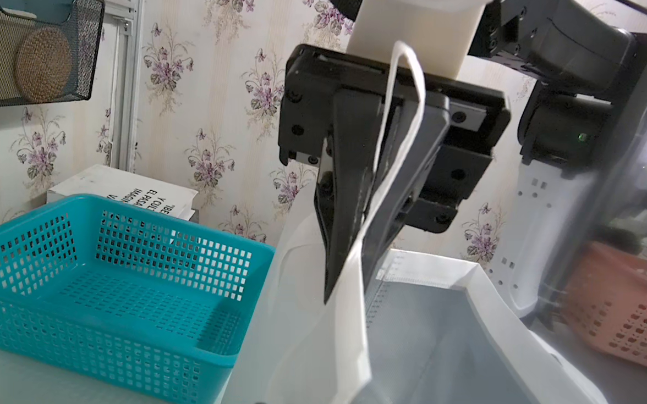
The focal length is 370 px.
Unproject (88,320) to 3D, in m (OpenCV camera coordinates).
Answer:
(-0.229, 0.108, 0.336)

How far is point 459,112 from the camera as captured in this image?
0.172 meters

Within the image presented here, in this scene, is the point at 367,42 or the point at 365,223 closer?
the point at 365,223

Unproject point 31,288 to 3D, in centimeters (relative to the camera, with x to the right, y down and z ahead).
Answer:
(-40.0, 11.1, 46.6)

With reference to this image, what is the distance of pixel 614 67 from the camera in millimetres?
370

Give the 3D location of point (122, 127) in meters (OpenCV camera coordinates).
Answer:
(-0.467, -0.162, 0.821)

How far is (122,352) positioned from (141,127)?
2.016 feet

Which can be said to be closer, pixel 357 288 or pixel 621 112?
pixel 357 288

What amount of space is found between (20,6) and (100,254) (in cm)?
34.2

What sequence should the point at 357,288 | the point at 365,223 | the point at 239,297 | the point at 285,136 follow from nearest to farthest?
the point at 357,288 → the point at 365,223 → the point at 285,136 → the point at 239,297

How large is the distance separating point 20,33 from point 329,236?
0.520 meters

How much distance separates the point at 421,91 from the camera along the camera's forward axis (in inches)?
6.06

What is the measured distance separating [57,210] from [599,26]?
66.4 centimetres

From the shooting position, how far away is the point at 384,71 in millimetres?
164

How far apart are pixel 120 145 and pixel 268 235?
40.1cm

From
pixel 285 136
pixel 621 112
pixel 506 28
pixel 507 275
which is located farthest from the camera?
pixel 507 275

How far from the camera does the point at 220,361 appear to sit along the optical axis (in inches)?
13.73

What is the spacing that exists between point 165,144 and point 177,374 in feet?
1.998

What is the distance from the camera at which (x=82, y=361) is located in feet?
1.242

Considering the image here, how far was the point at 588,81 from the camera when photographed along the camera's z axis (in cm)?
35.8

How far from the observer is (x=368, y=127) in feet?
0.488

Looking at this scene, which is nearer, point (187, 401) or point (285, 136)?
point (285, 136)

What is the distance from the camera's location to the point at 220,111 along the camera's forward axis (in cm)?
83.0
